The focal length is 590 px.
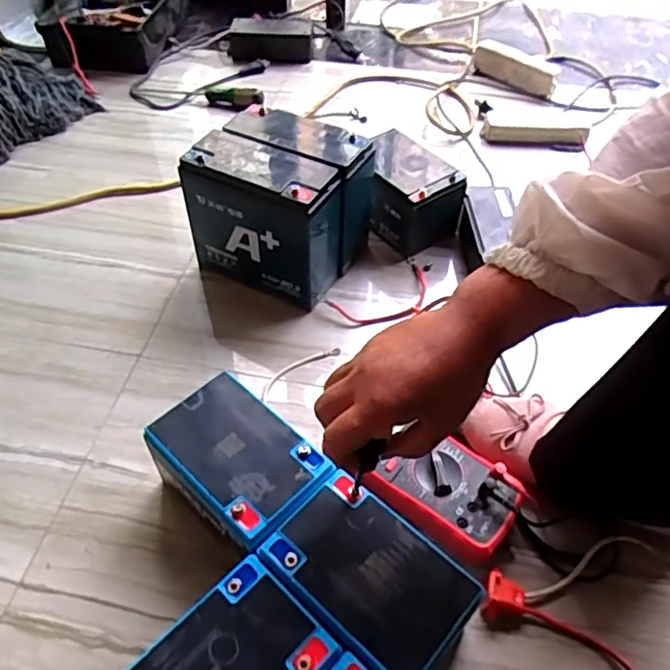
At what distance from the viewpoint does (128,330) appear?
73.4cm

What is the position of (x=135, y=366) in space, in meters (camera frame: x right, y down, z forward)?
(-0.233, 0.036, 0.691)

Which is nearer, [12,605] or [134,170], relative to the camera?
[12,605]

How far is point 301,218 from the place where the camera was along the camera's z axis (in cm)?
64.3

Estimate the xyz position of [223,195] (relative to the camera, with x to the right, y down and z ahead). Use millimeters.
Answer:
(-127, -159, 672)

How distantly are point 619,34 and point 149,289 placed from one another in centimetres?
110.9

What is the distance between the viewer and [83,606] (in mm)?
524

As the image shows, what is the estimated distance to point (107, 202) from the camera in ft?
2.910

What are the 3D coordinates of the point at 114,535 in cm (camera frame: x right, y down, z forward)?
(-21.1, 19.1, 56.4)

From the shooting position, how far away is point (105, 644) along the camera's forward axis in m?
0.504

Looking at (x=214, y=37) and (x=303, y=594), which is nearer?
(x=303, y=594)

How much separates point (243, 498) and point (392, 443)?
0.147 meters

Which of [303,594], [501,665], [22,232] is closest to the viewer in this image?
[303,594]

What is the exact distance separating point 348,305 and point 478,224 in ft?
0.664

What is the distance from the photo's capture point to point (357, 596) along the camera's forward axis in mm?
440

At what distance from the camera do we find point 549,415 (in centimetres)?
59.4

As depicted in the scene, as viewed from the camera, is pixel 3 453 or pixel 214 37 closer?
pixel 3 453

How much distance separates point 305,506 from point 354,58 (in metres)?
0.962

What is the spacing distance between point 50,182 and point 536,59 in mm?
892

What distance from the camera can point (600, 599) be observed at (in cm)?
53.5

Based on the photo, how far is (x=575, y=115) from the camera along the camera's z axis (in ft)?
3.366

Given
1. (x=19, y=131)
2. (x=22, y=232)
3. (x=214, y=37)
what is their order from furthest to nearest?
(x=214, y=37) > (x=19, y=131) > (x=22, y=232)

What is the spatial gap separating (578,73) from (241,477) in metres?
1.007
